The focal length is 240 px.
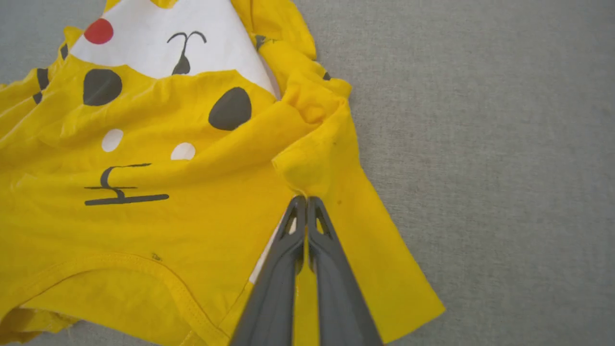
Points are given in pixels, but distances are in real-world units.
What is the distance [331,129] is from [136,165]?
5.25 inches

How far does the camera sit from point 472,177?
0.156 meters

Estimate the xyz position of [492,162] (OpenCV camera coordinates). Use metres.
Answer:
(0.128, -0.007, 0.159)

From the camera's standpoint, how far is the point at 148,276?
0.145 m

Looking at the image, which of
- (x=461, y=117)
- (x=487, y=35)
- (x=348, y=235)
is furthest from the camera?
(x=487, y=35)

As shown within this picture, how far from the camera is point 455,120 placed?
16.9 cm

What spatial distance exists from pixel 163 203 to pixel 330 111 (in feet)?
0.401

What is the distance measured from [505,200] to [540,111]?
0.083 metres

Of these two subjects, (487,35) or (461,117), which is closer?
(461,117)

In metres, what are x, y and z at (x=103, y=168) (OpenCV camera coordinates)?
(-0.136, -0.002, 0.156)

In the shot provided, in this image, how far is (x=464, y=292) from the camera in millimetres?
139

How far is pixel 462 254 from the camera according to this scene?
14.4cm

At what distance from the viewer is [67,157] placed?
0.167m

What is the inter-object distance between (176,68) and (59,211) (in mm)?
127

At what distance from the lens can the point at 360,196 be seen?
14.5 cm

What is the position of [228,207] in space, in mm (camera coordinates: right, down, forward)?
(-49, 23, 151)

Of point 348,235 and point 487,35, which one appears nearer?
point 348,235

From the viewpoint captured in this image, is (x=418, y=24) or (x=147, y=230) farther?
(x=418, y=24)

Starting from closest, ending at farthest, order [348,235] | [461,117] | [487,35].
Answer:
1. [348,235]
2. [461,117]
3. [487,35]

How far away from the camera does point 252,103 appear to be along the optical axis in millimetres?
146

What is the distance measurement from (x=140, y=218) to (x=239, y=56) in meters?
0.124

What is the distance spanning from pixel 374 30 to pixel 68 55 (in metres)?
0.243

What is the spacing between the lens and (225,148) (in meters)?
0.138
